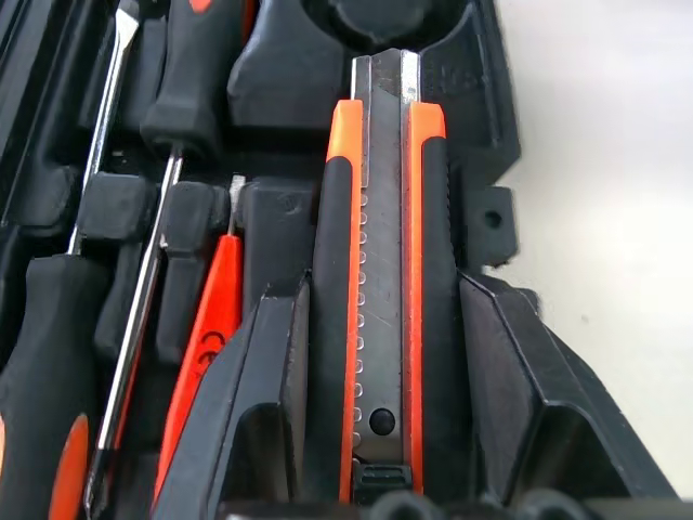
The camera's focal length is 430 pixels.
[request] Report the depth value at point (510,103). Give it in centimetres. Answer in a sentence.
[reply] Relative to the camera, point (510,103) sits at a depth of 12.1 centimetres.
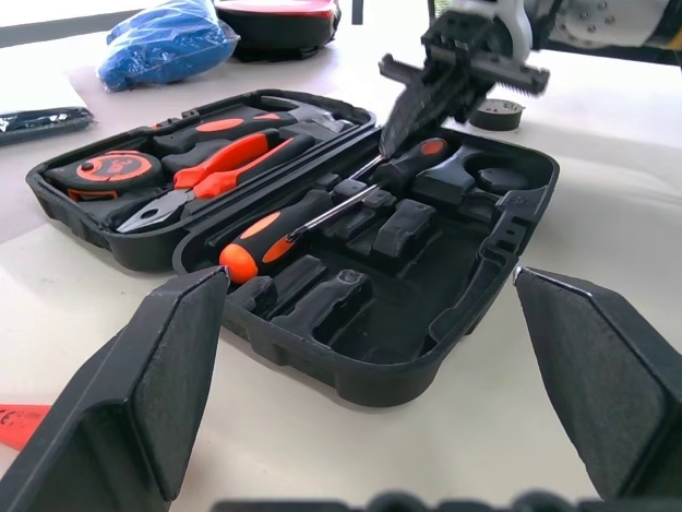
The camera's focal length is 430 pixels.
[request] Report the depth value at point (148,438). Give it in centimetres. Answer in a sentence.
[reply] Relative to the camera, point (148,438) sits at a depth of 6.2 centimetres.
